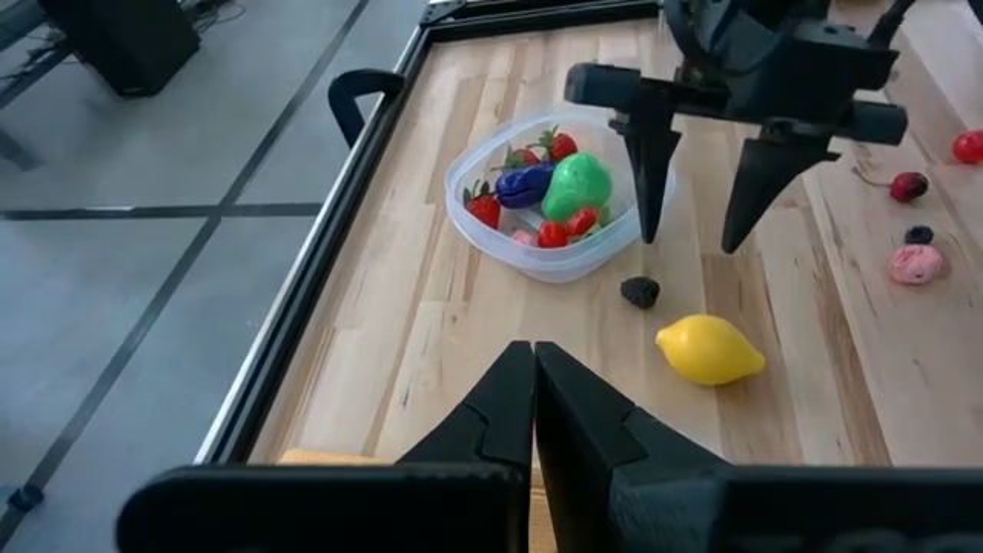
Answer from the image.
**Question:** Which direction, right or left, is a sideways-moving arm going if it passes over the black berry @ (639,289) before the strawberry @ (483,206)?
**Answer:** Left

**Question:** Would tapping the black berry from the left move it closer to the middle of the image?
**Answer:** No

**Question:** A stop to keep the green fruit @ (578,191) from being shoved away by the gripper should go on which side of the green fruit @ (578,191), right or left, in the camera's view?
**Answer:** Right

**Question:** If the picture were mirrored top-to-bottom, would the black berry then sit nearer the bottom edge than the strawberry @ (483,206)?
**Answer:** No

